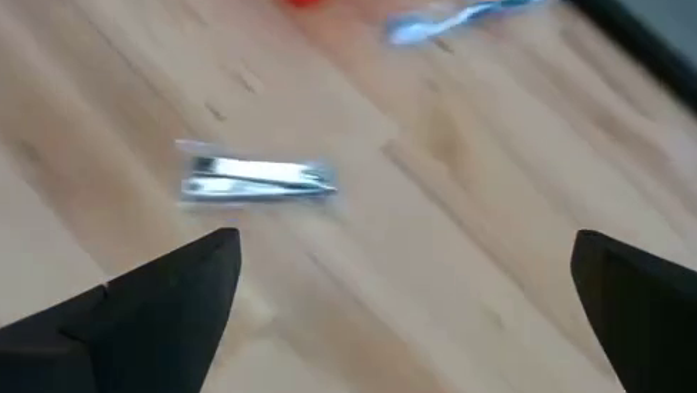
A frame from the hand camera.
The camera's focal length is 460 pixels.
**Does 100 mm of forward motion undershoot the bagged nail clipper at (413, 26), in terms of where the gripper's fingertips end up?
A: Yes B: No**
A

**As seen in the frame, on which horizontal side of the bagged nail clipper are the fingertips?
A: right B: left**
B

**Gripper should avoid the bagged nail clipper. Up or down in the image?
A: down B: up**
A

